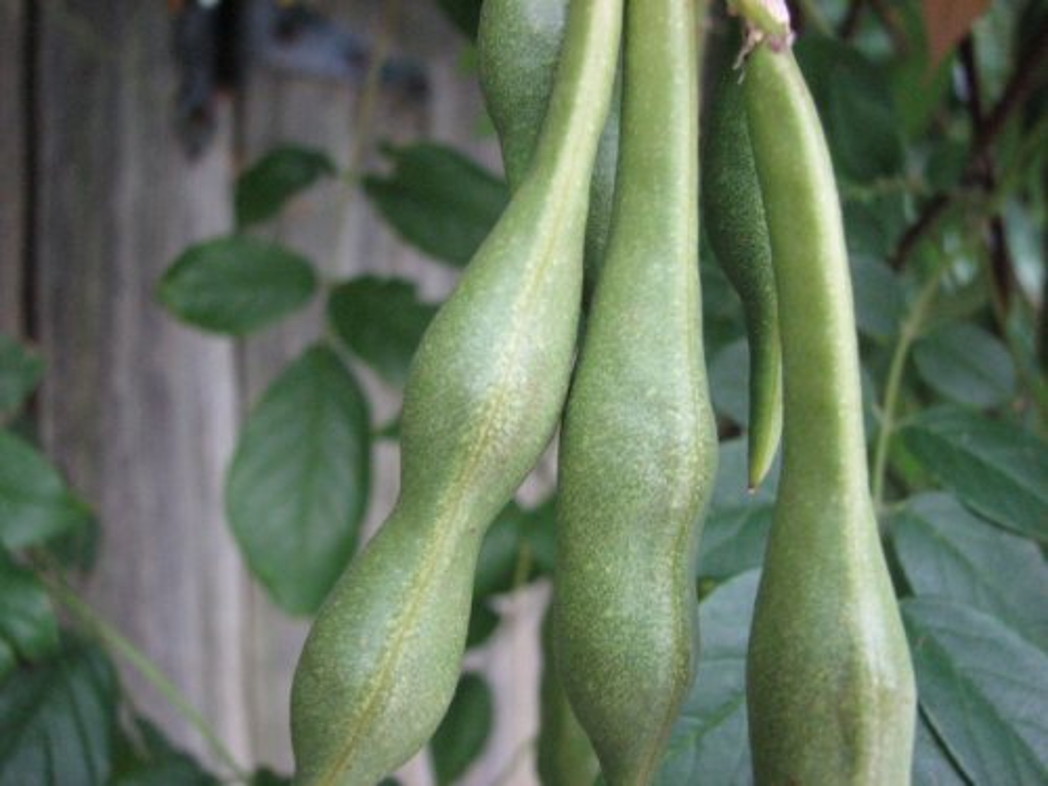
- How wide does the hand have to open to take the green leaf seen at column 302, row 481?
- 3 cm
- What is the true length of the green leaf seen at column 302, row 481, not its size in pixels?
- 5 cm
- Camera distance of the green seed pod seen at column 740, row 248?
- 28 cm
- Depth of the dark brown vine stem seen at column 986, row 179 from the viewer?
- 42 cm
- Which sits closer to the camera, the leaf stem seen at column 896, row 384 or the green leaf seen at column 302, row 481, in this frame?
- The leaf stem
